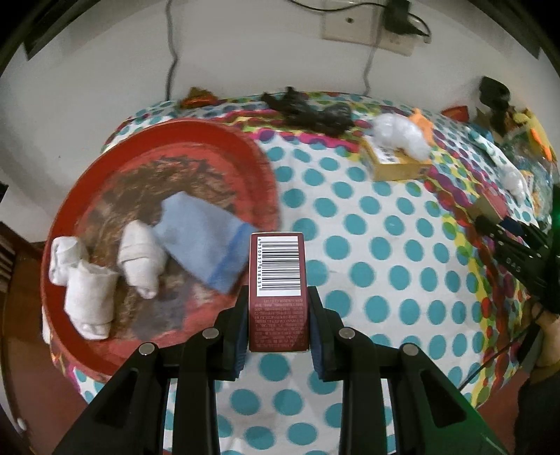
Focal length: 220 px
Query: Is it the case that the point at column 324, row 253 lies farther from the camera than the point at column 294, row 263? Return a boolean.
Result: True
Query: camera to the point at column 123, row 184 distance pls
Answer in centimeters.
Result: 24.6 centimeters.
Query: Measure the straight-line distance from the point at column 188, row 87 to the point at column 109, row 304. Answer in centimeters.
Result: 37.8 centimeters.
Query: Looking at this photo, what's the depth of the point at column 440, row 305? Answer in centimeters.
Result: 15.9 centimeters.
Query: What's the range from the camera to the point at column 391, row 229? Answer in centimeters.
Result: 20.0 centimeters.
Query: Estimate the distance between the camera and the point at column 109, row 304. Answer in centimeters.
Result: 15.2 centimeters.
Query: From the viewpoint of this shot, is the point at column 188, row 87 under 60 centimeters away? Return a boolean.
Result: True
